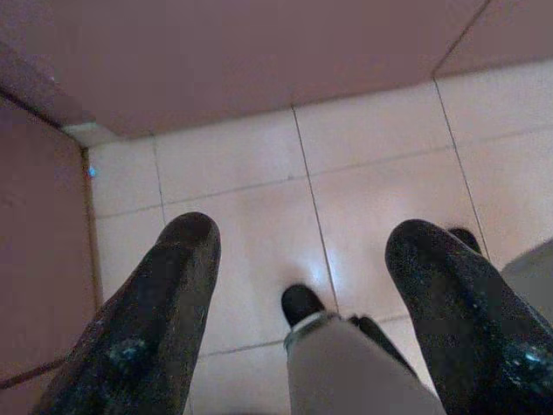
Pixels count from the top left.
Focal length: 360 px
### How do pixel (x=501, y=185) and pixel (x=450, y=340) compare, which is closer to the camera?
From the camera's viewpoint, the closer of pixel (x=501, y=185) and pixel (x=450, y=340) is pixel (x=450, y=340).

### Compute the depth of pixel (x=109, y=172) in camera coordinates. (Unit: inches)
The distance between the lens and pixel (x=109, y=172) is 28.1 inches.

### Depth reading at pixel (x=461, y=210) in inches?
Pixel (x=461, y=210) appears at a camera distance of 26.1 inches.

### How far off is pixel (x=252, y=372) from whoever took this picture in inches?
The distance from the camera to pixel (x=252, y=372) is 25.0 inches.

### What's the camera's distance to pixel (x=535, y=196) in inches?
Pixel (x=535, y=196) sits 26.0 inches from the camera.

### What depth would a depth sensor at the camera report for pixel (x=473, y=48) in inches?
Looking through the camera, pixel (x=473, y=48) is about 23.4 inches away.

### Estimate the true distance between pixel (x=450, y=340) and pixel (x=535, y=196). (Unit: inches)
In the real scene, pixel (x=450, y=340) and pixel (x=535, y=196) are separated by 29.3 inches, point to point.

